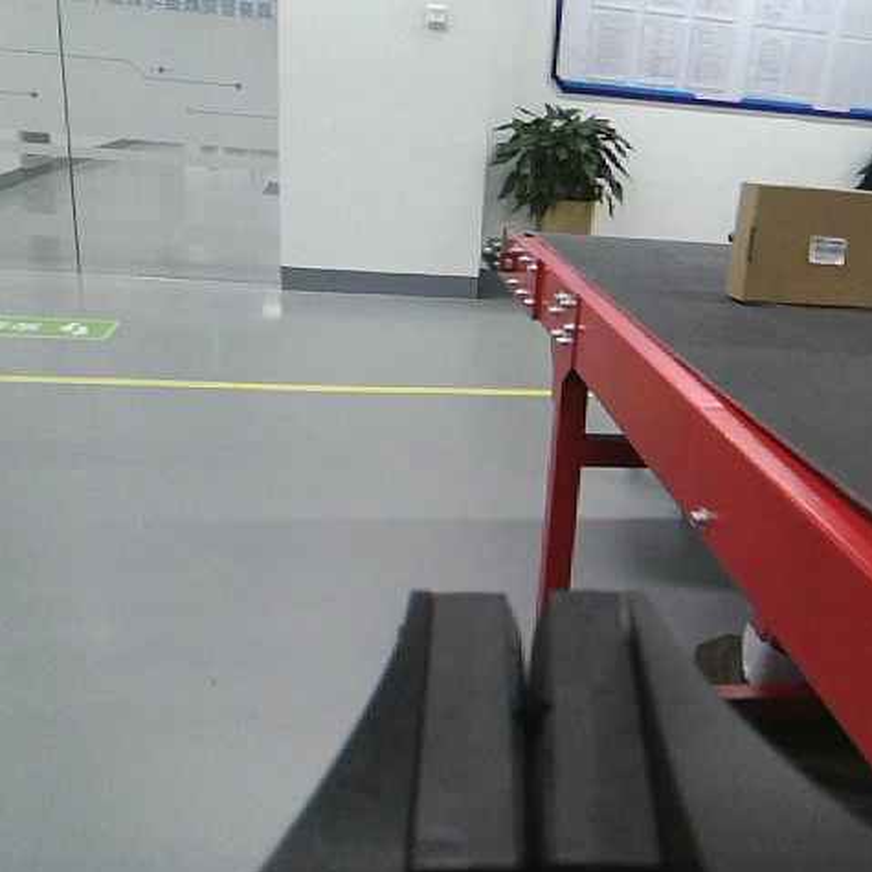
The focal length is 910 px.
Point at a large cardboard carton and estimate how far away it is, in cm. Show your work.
Location: (814, 246)
Edges: (820, 302), (827, 189)
Apparent size = √((827 - 820)² + (302 - 189)²) = 113 px
Actual size ≈ 12.6 cm
Depth = focal length × actual size / apparent size = 910 × 12.6 / 113 = 101.5 cm
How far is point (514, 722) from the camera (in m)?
0.094
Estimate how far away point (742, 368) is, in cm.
90.1
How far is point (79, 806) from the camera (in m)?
1.266
